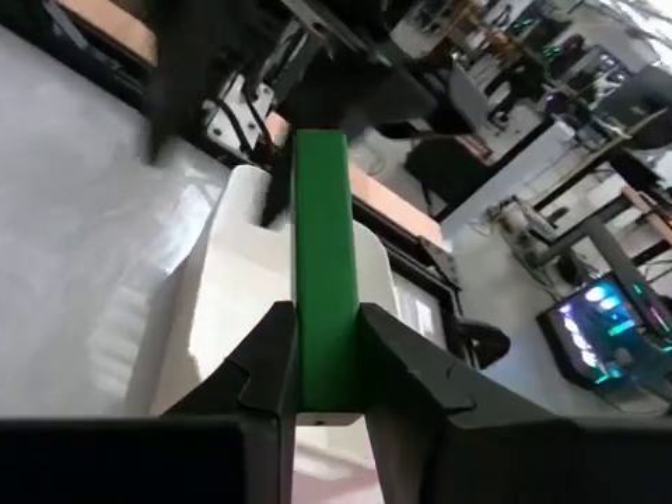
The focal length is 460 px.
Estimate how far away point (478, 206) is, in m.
2.555
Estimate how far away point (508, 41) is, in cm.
443.5
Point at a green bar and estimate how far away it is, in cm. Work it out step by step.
Position in the image: (325, 291)
Endpoints: (294, 272), (354, 271)
Span in the image = sqrt((354 - 294)**2 + (272 - 271)**2) = 60 px
Actual span ~ 1.4 cm
Depth = focal length * actual span / span in the image = 460 * 1.4 / 60 = 10.7 cm
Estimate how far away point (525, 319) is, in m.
2.808
